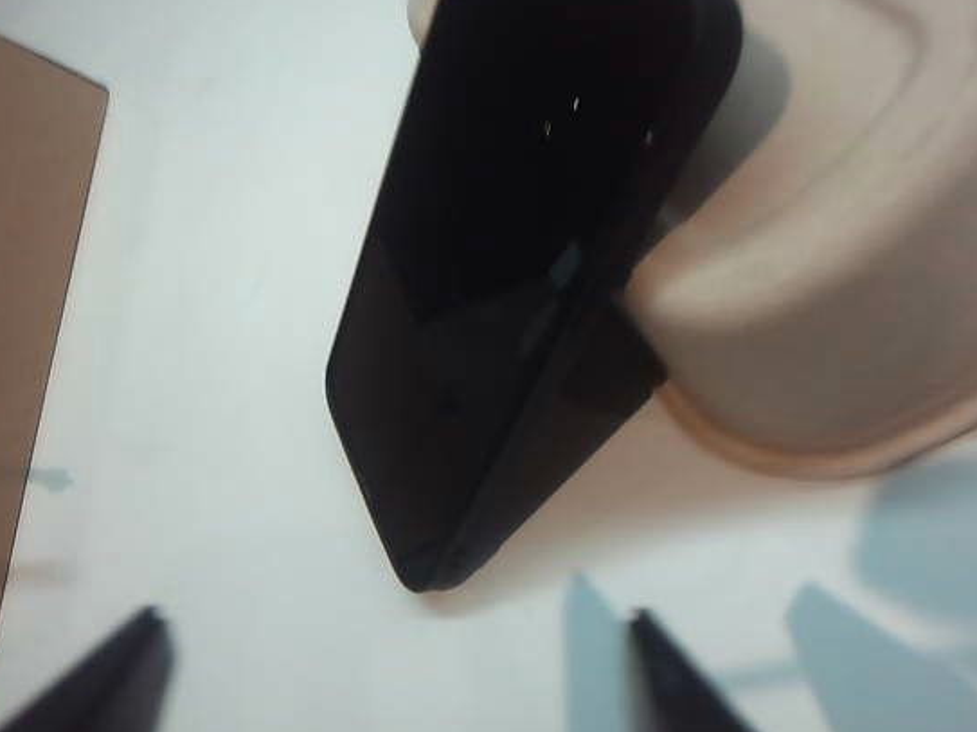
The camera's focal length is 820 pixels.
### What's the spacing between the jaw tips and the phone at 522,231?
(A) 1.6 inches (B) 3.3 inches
(B) 3.3 inches

